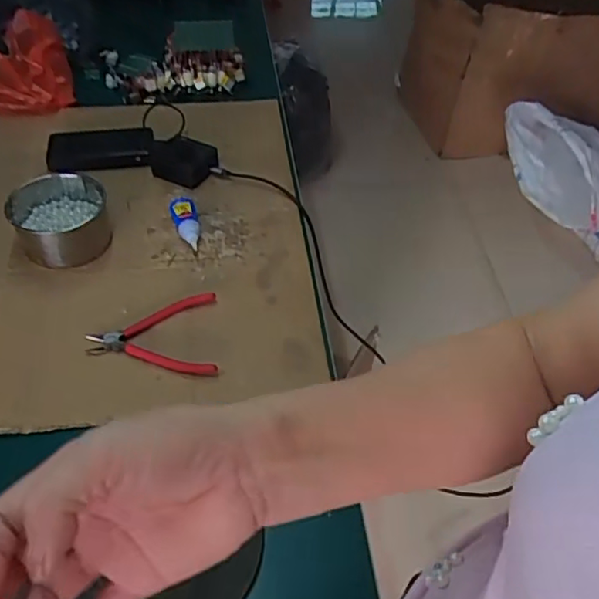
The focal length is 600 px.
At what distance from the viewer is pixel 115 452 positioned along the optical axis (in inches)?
9.35

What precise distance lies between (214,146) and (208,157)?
0.03 m

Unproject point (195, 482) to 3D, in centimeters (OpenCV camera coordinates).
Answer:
(-4.3, 7.5, 24.8)

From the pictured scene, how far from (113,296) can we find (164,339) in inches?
4.37

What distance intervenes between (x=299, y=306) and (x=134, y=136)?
508 mm

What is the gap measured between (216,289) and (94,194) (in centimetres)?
27.0

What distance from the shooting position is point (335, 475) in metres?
0.28

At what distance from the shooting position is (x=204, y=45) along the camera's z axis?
1.29m

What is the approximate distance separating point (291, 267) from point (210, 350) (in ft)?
0.56

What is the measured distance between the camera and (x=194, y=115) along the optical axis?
1.08 m

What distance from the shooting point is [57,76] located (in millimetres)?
1193

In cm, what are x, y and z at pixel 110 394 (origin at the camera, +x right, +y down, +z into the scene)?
(-21.2, 10.6, 67.6)

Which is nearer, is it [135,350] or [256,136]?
[135,350]

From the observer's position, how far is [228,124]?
106.0 cm

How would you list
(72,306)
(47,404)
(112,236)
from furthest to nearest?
(112,236) > (72,306) > (47,404)

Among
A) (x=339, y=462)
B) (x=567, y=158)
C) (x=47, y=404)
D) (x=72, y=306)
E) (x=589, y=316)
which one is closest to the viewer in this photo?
(x=339, y=462)

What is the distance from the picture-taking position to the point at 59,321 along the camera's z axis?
73.9cm

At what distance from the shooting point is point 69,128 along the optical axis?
1071 mm

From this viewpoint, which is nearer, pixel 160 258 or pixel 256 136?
pixel 160 258

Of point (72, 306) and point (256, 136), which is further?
point (256, 136)

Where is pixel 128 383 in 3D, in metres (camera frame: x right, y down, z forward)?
(-0.194, 0.095, 0.684)

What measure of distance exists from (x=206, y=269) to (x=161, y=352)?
0.508ft

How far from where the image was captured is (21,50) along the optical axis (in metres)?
1.17
